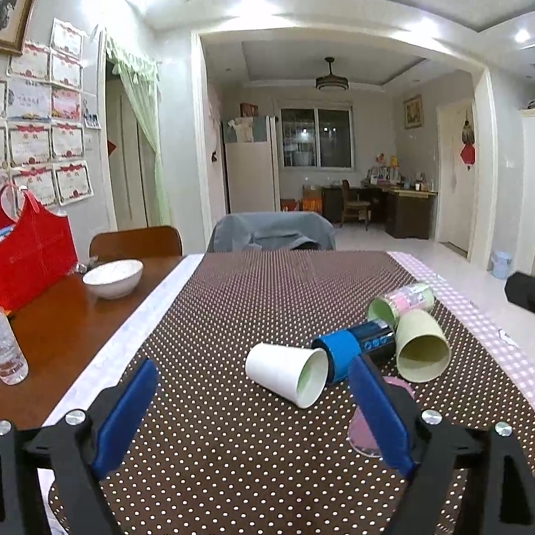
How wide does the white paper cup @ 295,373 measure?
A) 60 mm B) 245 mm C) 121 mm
A) 60 mm
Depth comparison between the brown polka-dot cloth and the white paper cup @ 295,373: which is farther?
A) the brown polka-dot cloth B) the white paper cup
B) the white paper cup
